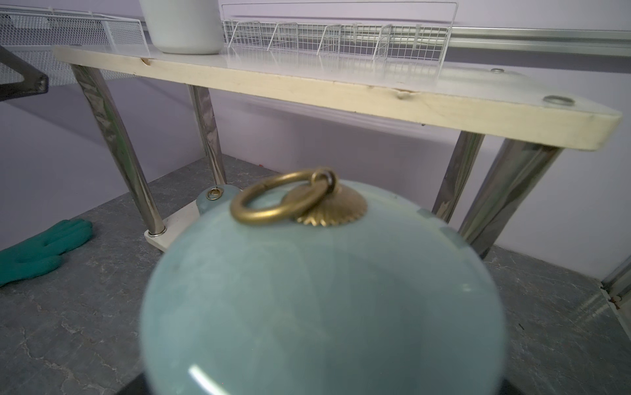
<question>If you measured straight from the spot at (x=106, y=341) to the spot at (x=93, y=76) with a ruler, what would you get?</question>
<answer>349 millimetres</answer>
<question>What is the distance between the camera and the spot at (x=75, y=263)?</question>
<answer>435 millimetres</answer>
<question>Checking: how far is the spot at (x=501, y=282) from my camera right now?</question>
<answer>447 millimetres</answer>
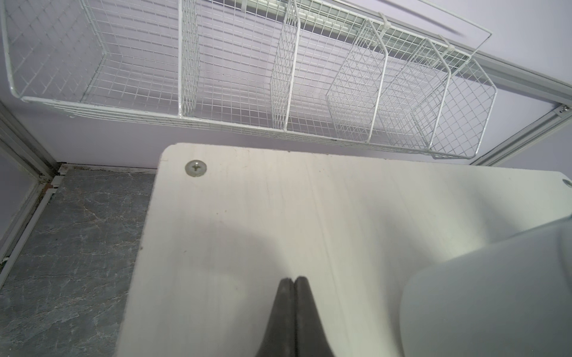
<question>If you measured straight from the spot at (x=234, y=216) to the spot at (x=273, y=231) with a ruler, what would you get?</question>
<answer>24 millimetres</answer>
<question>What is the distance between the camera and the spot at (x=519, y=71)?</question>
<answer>383 millimetres</answer>
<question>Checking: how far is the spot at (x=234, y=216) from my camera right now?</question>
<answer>114 millimetres</answer>
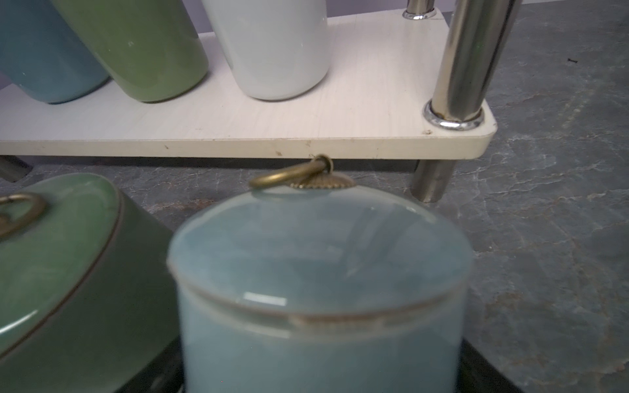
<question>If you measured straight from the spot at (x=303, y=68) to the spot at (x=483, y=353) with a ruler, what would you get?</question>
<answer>183 millimetres</answer>
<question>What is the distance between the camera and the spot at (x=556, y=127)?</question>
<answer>196 millimetres</answer>
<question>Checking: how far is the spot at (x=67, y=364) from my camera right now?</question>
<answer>81 millimetres</answer>
